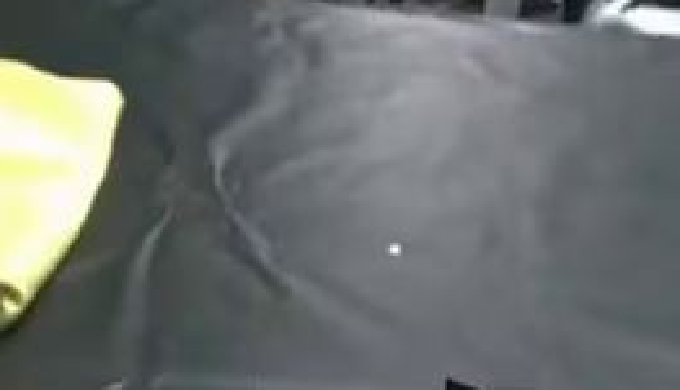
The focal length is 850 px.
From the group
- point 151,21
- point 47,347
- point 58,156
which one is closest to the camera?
point 47,347

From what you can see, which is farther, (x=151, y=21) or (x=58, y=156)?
(x=151, y=21)

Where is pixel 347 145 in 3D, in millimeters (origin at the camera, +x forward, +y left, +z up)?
(484, -3, 28)

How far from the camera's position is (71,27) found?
2.025 ft

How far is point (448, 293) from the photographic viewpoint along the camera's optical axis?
1.203ft

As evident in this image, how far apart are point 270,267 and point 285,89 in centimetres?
20.5

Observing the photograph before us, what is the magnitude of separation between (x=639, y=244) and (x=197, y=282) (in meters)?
0.214

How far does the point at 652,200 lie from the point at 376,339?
205 millimetres

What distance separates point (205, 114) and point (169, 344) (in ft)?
0.710

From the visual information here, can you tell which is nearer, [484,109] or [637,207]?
[637,207]

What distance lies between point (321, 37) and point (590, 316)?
13.77 inches

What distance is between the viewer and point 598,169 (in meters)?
0.493

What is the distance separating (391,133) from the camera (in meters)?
0.508

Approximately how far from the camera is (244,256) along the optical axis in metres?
0.375

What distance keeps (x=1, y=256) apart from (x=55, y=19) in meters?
0.362

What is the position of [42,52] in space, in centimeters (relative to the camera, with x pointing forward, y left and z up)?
(56.5, 20.4, 9.7)

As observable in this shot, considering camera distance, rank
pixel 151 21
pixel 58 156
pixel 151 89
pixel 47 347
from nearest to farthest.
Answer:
pixel 47 347, pixel 58 156, pixel 151 89, pixel 151 21

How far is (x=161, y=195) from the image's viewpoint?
0.414 m

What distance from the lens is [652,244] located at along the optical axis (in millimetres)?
425

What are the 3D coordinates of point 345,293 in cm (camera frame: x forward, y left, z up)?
(36.0, -0.1, -4.1)

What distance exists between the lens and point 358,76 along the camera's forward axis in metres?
0.584

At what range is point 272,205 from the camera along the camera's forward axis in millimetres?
418

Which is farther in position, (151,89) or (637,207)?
(151,89)
